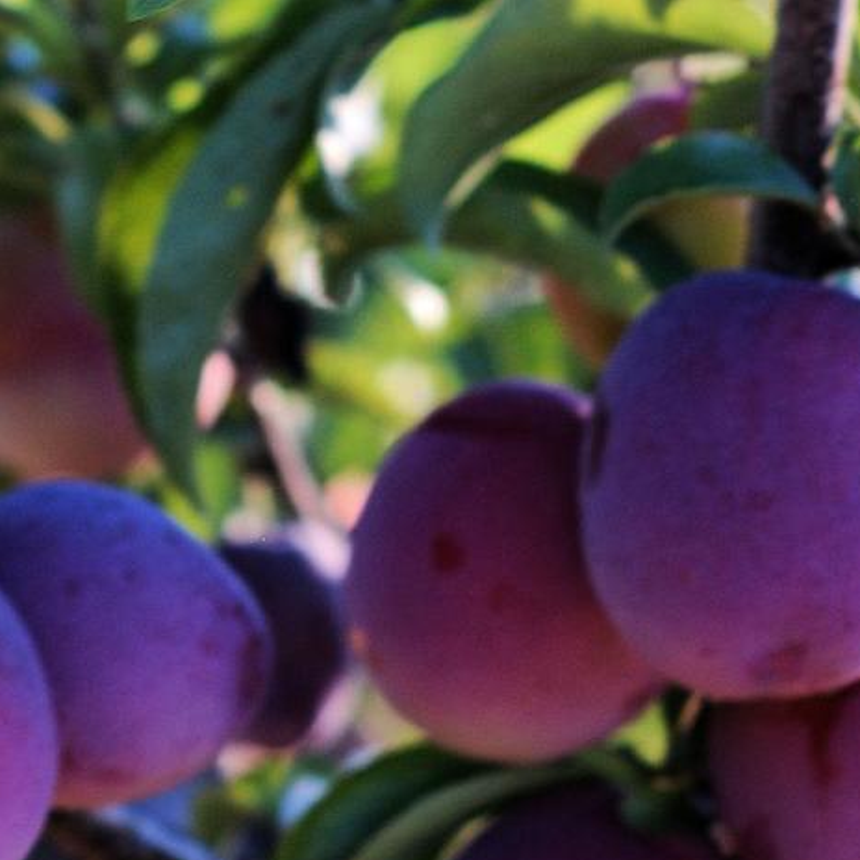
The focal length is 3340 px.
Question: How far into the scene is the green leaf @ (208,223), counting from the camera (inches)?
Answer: 17

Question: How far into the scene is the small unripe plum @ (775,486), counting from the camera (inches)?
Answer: 15

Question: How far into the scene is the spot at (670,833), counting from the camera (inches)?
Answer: 17

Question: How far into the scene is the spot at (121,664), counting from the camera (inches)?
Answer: 15

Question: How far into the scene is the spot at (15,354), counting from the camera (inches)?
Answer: 20

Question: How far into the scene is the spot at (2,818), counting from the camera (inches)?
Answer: 14

